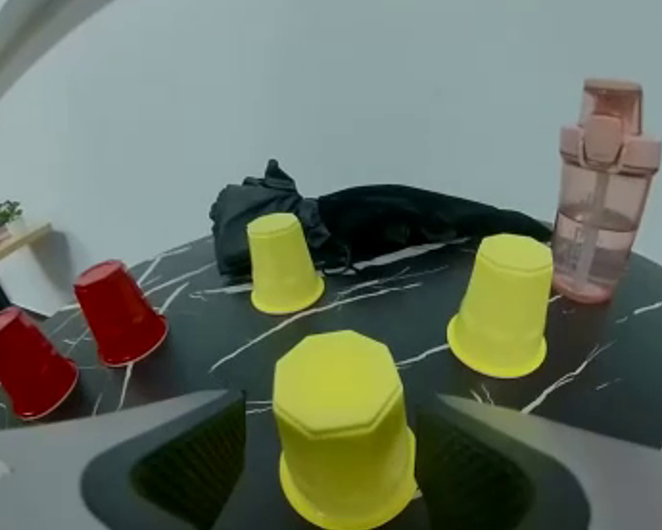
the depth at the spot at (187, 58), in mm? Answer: 534 millimetres.
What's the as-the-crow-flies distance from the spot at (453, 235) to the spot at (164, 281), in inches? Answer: 14.6 inches.
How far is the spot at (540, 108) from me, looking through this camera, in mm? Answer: 434 millimetres.
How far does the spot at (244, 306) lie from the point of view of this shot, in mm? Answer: 280 millimetres.
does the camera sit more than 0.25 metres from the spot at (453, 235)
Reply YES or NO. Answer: YES.
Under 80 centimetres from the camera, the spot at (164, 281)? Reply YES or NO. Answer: YES.
